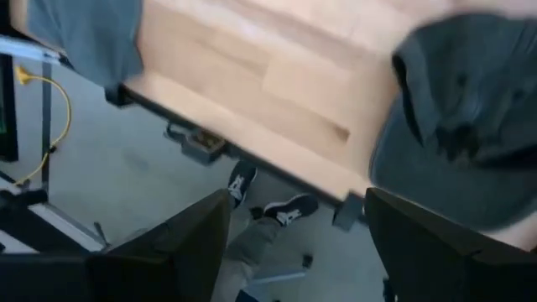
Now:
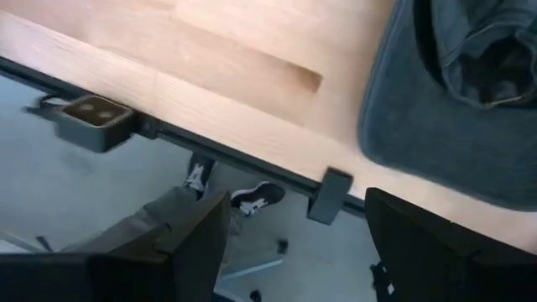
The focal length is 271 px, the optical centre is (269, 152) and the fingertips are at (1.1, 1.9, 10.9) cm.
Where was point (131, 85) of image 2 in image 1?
[225, 124]
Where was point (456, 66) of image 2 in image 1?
[433, 138]
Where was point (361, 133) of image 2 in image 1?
[371, 172]
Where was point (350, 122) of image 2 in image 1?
[365, 165]
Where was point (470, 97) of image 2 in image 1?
[441, 156]
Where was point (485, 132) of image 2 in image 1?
[457, 180]
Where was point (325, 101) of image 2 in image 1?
[351, 149]
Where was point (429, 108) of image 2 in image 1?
[417, 161]
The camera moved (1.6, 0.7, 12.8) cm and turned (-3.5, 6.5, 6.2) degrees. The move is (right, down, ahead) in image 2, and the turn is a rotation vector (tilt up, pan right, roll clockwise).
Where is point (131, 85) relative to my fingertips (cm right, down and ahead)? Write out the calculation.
Match in image 1: (225, 124)
Lens distortion: small
Corrected for the turn = (225, 124) rotated by (3.5, -6.5, -6.2) degrees = (188, 113)
Parallax in x = 188 − 131 = 57 px
Pixels from centre = 188 − 269 = -81 px
Depth = (focal length × move right − pixels from centre × move ahead) / parallax = (271 × 1.6 − (-81) × 12.8) / 57 = (433.6 − (-1036.8)) / 57 = 1470.4 / 57 = 25.8 cm
Right of the camera ≈ -13.3 cm
Down from the camera ≈ -6.5 cm
Offset = (right, down, depth) − fingertips = (-13.3, -6.5, 25.8) − (1.1, 1.9, 10.9) = (-14.4, -8.4, 14.9) cm
If I closed now, would that point be between the fingertips? no
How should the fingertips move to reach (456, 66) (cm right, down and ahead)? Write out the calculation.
Match in image 1: (433, 138)
Lens distortion: small
Corrected for the turn = (433, 138) rotated by (3.5, -6.5, -6.2) degrees = (391, 107)
Parallax in x = 391 − 456 = -65 px
Pixels from centre = 391 − 269 = 122 px
Depth = (focal length × move right − pixels from centre × move ahead) / parallax = (271 × 1.6 − 122 × 12.8) / (-65) = (433.6 − 1561.6) / (-65) = -1128 / (-65) = 17.4 cm
Right of the camera ≈ 12.2 cm
Down from the camera ≈ -5.6 cm
Offset = (right, down, depth) − fingertips = (12.2, -5.6, 17.4) − (1.1, 1.9, 10.9) = (11.1, -7.5, 6.5) cm
If I closed now, would that point be between the fingertips? no
